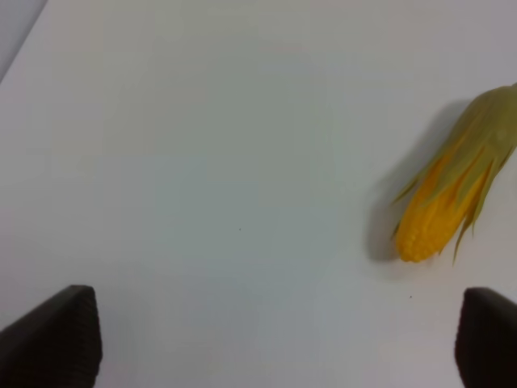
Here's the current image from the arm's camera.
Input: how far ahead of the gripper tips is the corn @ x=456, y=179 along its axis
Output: Roughly 23.1 cm.
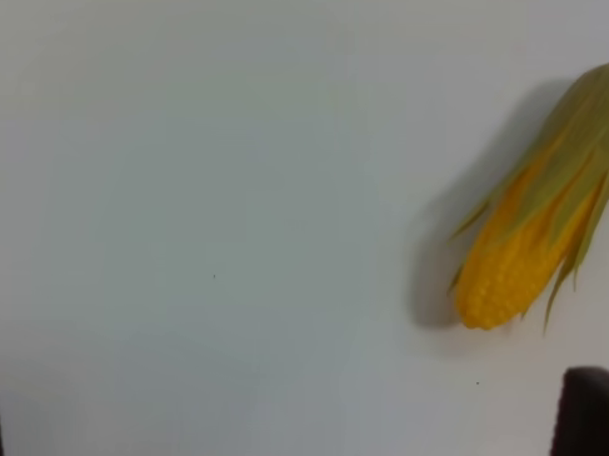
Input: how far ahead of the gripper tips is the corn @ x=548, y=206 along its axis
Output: Roughly 23.1 cm.
